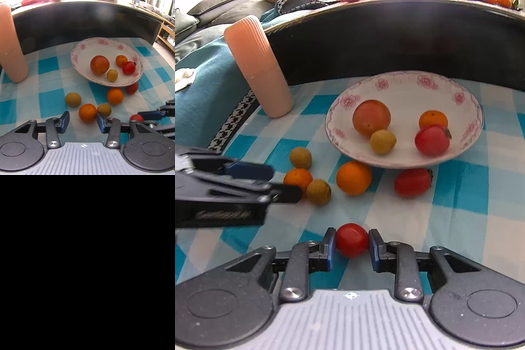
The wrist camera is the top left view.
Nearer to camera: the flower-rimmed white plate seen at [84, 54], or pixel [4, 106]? Pixel [4, 106]
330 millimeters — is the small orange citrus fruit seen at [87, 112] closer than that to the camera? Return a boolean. True
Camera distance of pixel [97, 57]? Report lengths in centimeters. 20.6 centimeters
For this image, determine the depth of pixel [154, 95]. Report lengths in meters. 0.218 meters
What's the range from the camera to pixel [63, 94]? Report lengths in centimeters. 20.3 centimeters
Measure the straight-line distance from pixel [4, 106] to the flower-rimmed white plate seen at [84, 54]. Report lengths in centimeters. 24.2 centimeters
